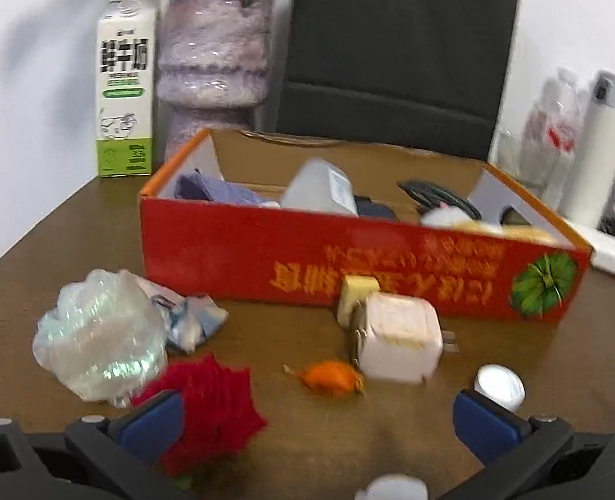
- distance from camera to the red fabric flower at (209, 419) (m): 0.158
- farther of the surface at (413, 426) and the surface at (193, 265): surface at (193, 265)
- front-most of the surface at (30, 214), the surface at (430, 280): surface at (430, 280)
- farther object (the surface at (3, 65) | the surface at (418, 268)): surface at (3, 65)
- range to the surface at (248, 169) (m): 0.473
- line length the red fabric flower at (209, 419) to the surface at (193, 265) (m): 0.131
